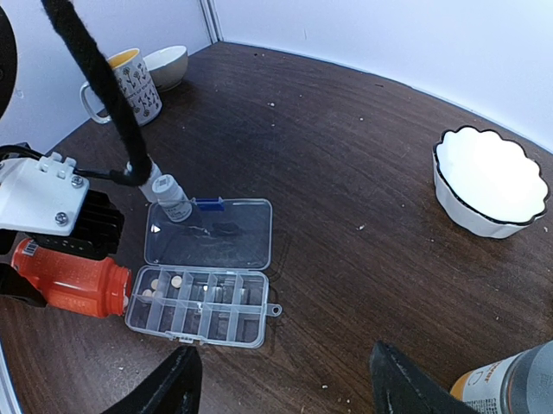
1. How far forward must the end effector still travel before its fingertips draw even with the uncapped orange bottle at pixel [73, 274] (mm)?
82 mm.
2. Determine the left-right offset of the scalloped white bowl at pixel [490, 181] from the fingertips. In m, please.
Right 0.240 m.
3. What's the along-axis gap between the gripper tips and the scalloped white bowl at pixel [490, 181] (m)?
0.204 m.
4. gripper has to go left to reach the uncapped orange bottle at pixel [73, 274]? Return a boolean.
True
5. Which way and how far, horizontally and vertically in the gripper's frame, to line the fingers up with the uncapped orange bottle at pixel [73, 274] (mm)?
Left 161 mm, down 35 mm.
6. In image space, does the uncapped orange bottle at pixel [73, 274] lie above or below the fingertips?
Above.
